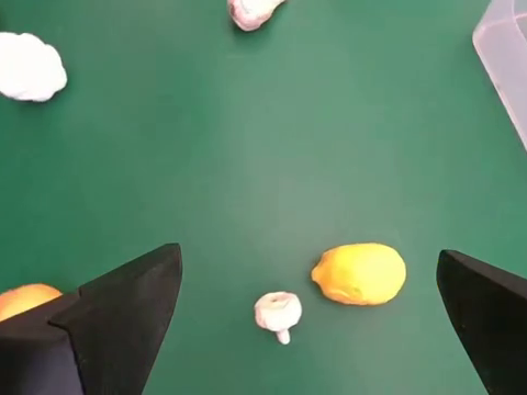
Prompt: Determine if the small garlic bulb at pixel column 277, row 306 sits right or left of the lemon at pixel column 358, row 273 in the picture.
Response: Left

Prompt: To narrow the gap to the lemon, which vertical direction should the gripper move in the picture?
Response: Down

